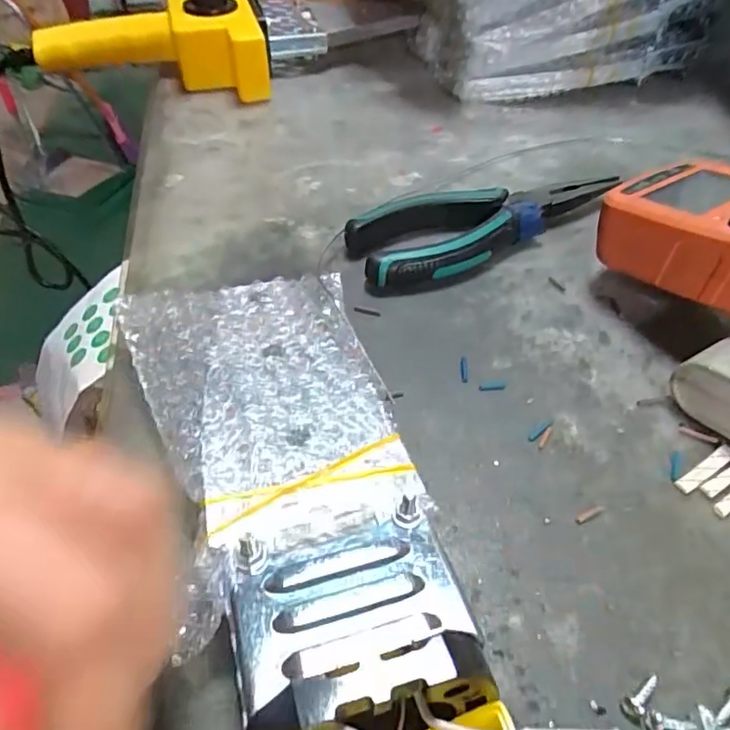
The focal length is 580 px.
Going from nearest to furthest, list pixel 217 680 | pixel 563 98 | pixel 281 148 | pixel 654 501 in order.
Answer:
1. pixel 217 680
2. pixel 654 501
3. pixel 281 148
4. pixel 563 98

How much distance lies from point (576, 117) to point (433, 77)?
0.113 metres

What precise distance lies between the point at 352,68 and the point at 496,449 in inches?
14.34

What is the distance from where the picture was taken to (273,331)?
0.770 ft

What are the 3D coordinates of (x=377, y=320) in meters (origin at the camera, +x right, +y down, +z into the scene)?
(0.006, -0.020, 0.269)

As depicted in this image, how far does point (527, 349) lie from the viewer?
257 millimetres

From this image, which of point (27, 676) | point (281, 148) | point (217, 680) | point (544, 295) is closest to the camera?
point (27, 676)

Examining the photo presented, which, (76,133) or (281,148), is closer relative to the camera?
(281,148)

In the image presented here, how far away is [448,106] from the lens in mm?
425

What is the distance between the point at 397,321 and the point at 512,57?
249mm

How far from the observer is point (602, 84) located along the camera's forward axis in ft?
1.368

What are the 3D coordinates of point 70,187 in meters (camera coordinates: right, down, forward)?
(-0.897, -0.541, 1.762)

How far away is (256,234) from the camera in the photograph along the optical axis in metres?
0.312

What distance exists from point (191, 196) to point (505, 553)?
0.858ft

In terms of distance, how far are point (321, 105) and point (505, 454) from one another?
0.314 meters

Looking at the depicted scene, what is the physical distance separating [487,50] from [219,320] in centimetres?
29.3

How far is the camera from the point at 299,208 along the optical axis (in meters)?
0.329

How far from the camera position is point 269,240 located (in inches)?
12.12

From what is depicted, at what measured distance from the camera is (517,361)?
0.251 metres

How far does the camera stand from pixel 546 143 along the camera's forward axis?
0.382 meters

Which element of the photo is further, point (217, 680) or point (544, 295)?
point (544, 295)

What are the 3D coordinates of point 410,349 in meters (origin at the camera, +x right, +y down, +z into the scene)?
(0.020, -0.007, 0.256)

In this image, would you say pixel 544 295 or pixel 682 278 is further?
pixel 544 295
